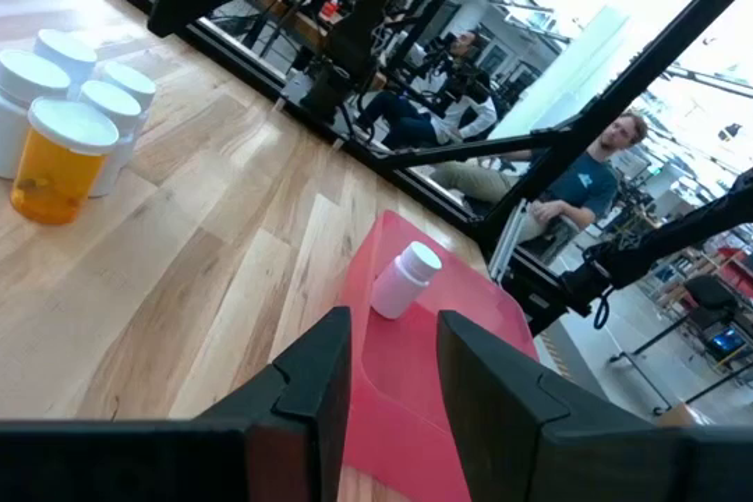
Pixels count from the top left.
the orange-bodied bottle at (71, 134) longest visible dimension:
8 centimetres
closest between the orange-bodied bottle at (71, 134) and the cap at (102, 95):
the orange-bodied bottle
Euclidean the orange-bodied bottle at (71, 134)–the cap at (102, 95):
5 centimetres
